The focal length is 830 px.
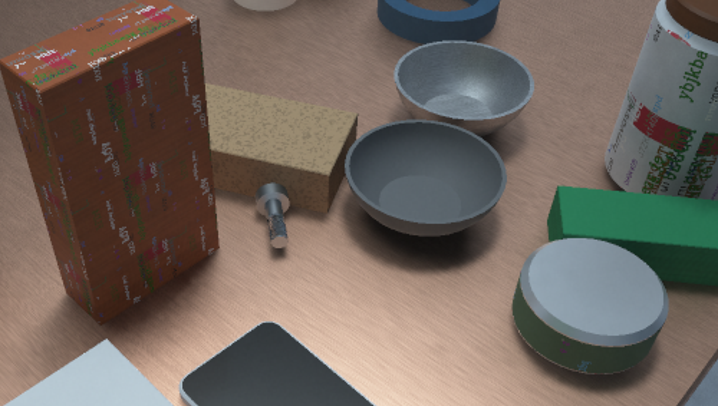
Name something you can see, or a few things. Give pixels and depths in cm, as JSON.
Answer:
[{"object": "bolt", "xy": [274, 210], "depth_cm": 55.5}]

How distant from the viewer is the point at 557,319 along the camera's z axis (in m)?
0.476

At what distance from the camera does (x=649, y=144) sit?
57.5cm

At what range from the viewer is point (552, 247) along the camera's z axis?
0.518 meters

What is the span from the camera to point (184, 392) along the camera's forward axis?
45.4 cm

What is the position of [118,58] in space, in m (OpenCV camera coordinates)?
(-0.119, -0.071, 0.405)

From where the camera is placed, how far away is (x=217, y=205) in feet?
1.904

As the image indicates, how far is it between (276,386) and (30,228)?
21.9cm

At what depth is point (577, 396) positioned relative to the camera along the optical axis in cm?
48.0

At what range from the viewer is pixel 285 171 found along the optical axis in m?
0.564

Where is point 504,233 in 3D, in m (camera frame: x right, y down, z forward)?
(0.099, 0.021, 0.576)

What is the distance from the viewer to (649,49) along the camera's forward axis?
0.556 m
